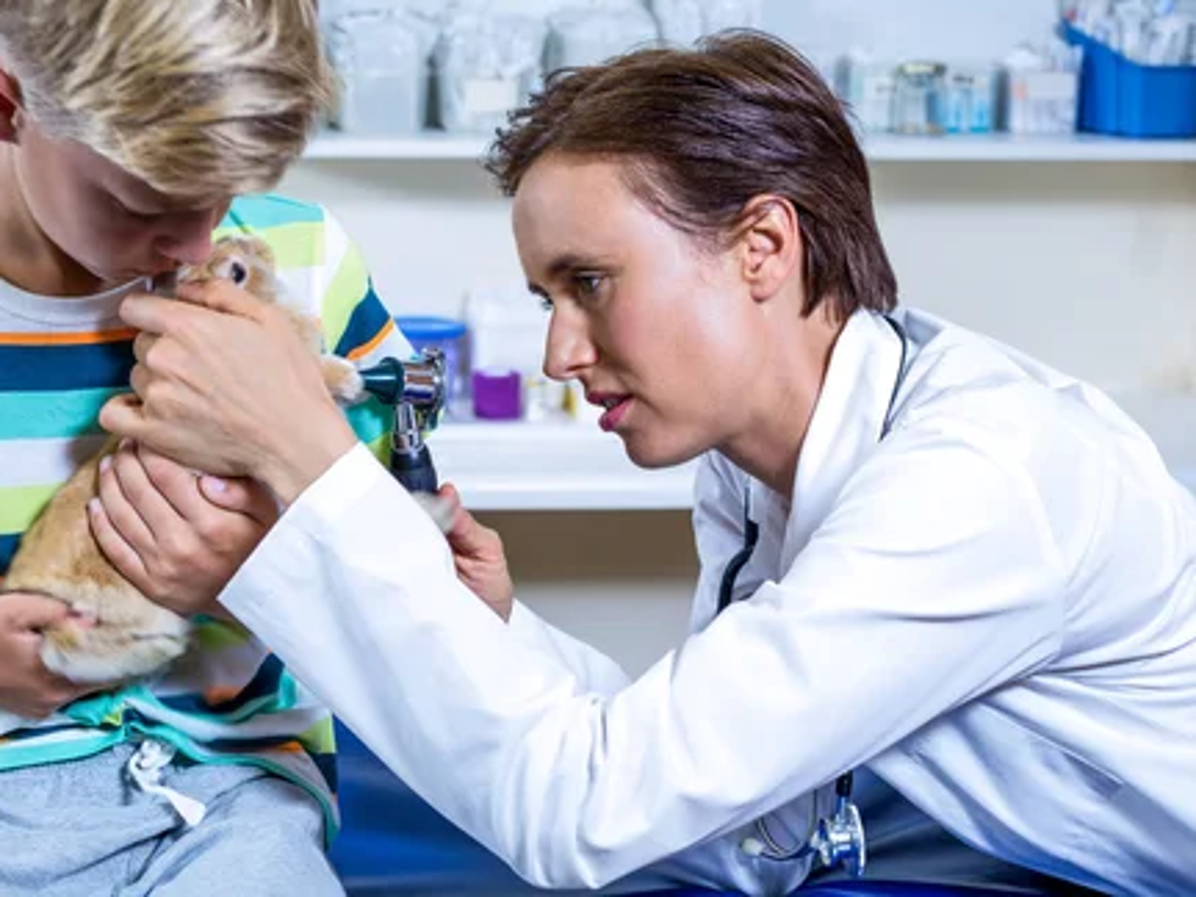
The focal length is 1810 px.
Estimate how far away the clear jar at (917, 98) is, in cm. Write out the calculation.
Edges: (917, 60), (917, 135)
Physical size ≈ 11.6 cm
Apparent size = 135 - 60 = 75 px
Distance = focal length · physical size / apparent size = 1810 · 11.6 / 75 = 279.9 cm
